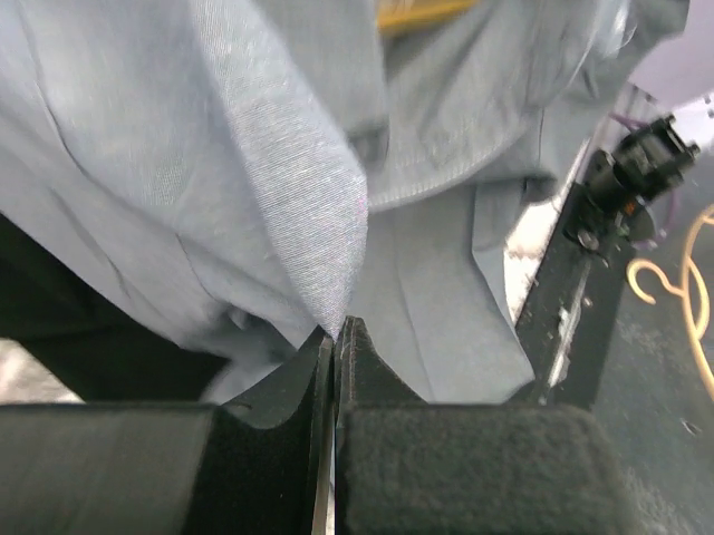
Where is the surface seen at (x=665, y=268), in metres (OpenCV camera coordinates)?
(0.449, -0.008, 0.638)

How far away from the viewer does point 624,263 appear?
625mm

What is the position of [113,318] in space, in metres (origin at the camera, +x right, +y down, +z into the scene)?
(-0.228, 0.041, 0.398)

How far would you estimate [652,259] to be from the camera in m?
0.640

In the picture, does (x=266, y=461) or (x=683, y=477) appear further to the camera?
(x=683, y=477)

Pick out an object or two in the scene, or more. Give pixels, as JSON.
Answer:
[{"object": "hanger", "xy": [430, 11]}]

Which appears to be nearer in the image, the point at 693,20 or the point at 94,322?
the point at 94,322

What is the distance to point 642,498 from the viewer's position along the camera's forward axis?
0.491m

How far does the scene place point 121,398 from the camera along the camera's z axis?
39.6cm

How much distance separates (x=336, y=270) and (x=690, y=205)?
2.654ft

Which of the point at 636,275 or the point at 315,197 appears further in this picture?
the point at 636,275

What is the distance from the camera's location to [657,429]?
53.2cm

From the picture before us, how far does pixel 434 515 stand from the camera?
0.094ft

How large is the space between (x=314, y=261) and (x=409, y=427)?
0.105 meters

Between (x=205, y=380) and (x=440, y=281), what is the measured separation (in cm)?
27.2

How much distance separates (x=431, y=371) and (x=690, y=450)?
1.155 feet

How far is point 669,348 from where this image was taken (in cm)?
58.5

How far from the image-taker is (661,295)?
0.616 meters
